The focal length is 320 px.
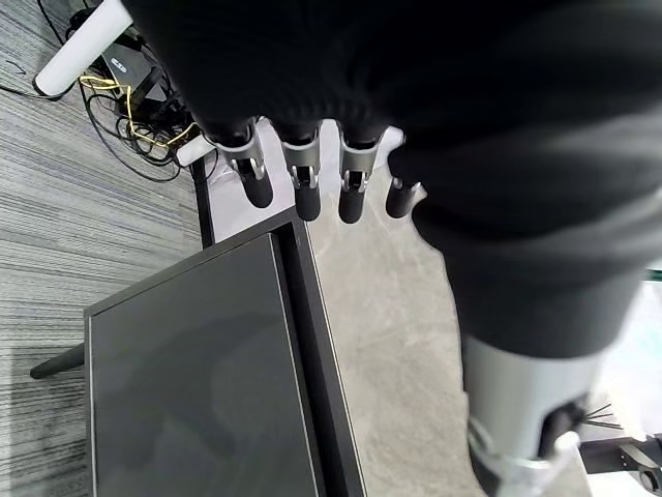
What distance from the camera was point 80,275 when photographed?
0.690 m

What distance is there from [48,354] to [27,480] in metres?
0.201

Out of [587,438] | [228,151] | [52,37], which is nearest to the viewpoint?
[228,151]

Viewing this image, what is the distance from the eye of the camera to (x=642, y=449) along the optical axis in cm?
47.6

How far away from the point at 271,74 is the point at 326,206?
274 mm

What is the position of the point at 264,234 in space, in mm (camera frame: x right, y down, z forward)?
(-84, -36, 373)

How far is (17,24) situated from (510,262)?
1.170 metres

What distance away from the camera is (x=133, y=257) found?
81.4 cm

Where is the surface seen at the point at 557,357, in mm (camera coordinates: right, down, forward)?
(47, 20, 70)

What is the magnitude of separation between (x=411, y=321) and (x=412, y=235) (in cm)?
7.8

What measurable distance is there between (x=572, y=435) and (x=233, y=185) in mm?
1031

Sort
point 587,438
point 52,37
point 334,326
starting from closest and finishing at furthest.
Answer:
point 334,326 < point 587,438 < point 52,37

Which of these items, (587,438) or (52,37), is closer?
(587,438)

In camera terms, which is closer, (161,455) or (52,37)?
(161,455)

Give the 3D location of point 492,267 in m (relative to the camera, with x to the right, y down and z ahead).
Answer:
(0.031, 0.000, 0.065)

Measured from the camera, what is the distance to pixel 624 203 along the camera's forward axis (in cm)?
5.4

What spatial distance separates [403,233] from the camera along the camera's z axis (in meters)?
0.302

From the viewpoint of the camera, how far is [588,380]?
0.076 m

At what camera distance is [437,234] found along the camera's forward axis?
0.230ft

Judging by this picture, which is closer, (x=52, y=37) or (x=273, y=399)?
(x=273, y=399)

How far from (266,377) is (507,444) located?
28.2cm

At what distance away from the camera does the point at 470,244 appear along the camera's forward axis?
65 millimetres

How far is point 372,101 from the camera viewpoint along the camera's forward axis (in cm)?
6.8
